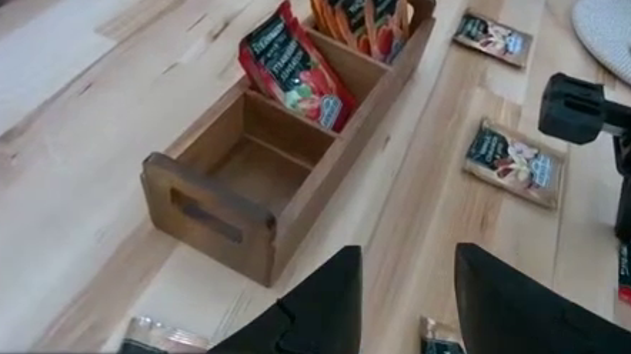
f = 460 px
Report fingertip-to-wooden tray at (286, 167) range. Measure in centimeters. Tell me briefly. Looks like 20.5 cm.
